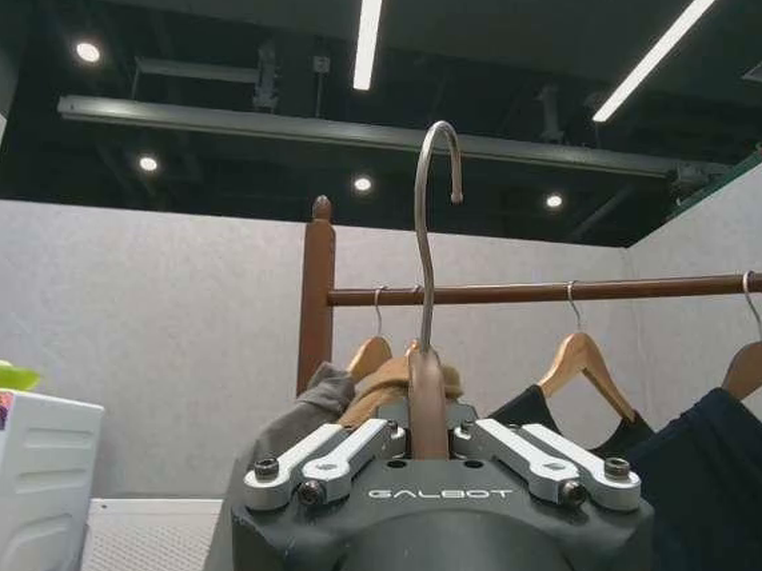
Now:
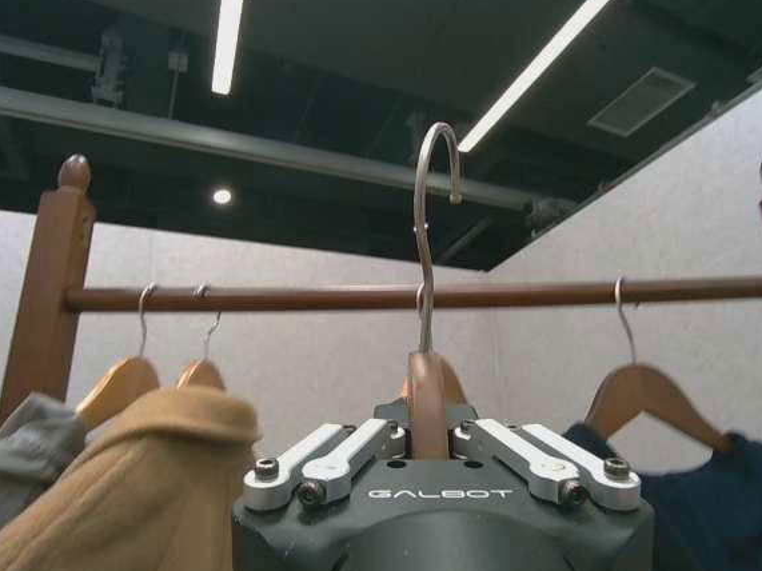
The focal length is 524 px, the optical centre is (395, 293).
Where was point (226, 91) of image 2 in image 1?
[366, 87]
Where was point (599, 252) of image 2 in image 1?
[751, 226]
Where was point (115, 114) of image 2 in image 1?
[274, 119]
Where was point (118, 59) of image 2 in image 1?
[272, 69]
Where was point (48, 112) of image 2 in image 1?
[221, 125]
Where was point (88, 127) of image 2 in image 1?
[252, 134]
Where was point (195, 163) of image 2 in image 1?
[338, 155]
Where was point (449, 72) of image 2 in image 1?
[582, 44]
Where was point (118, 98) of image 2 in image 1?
[274, 103]
